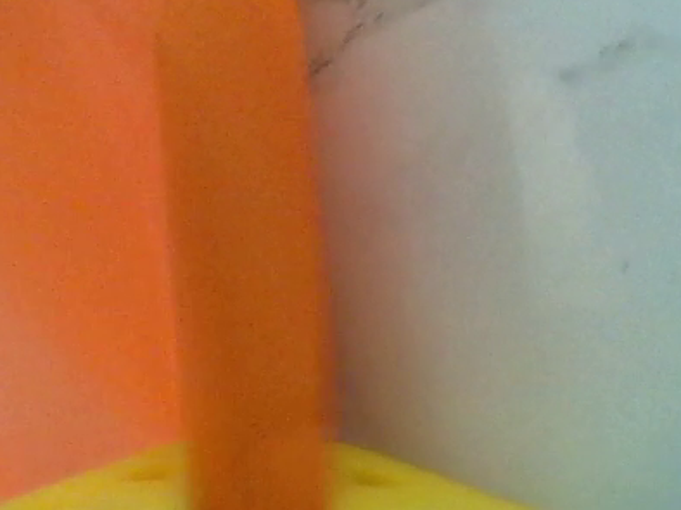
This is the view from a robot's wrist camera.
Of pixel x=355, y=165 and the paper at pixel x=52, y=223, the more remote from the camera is the paper at pixel x=52, y=223.
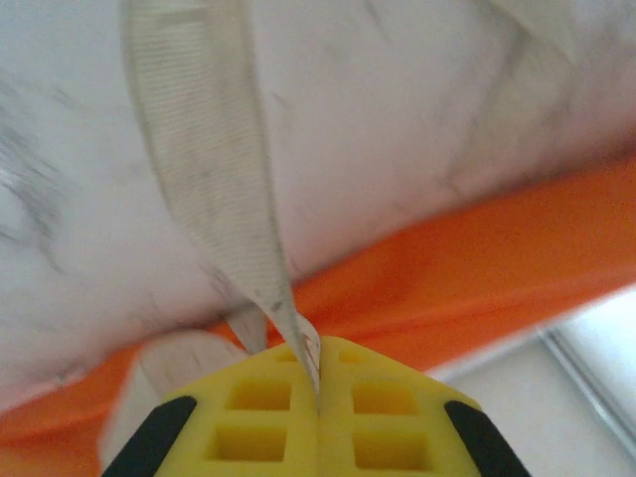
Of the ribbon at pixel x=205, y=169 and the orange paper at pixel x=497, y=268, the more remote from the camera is the orange paper.
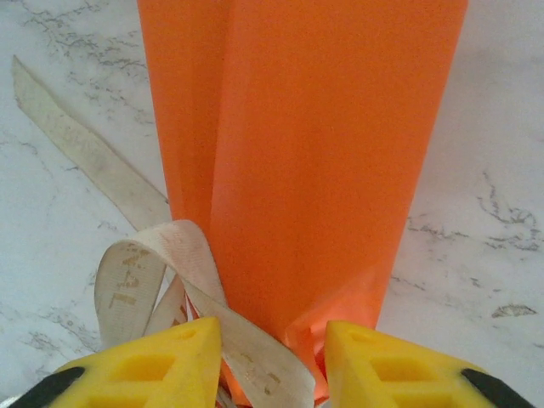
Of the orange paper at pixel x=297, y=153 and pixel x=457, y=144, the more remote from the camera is pixel x=457, y=144.
